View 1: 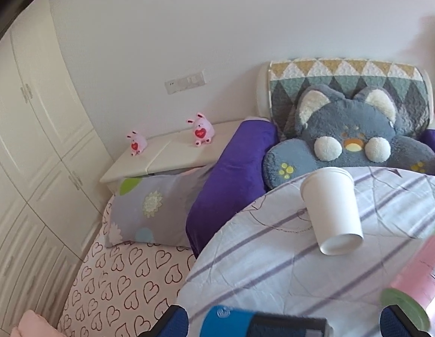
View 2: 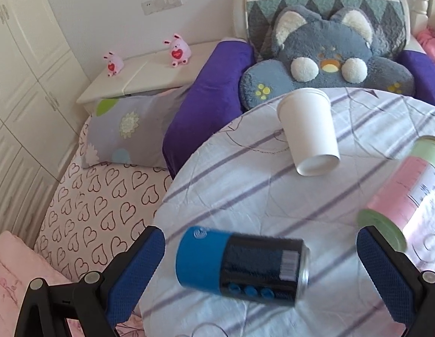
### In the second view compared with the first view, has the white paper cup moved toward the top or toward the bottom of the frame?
toward the top

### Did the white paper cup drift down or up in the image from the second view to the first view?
down

